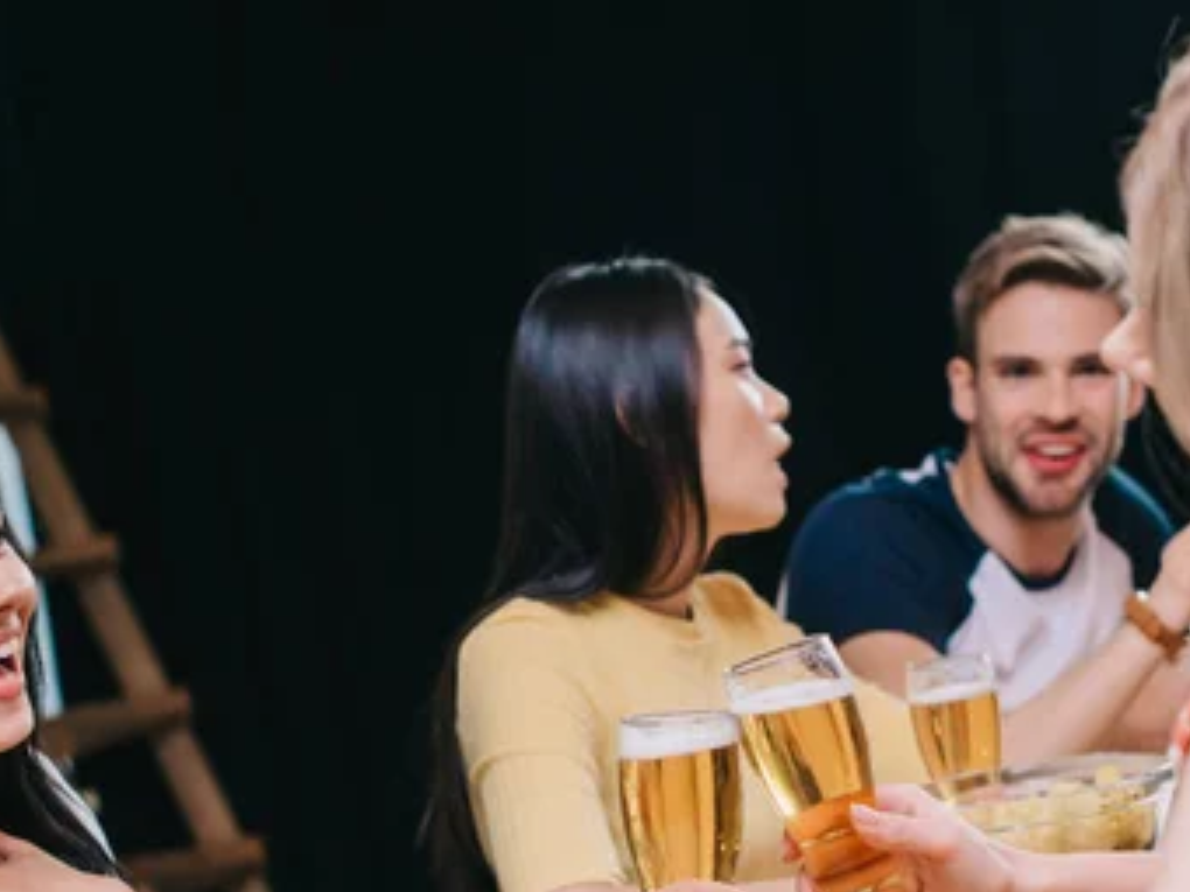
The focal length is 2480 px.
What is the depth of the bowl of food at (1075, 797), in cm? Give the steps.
Edge pixels: (953, 803), (1168, 795)
Physical span ≈ 15.1 cm
Span in the image = √((1168 − 953)² + (803 − 795)²) = 215 px
Depth = focal length × physical span / span in the image = 2480 × 15.1 / 215 = 174.2 cm
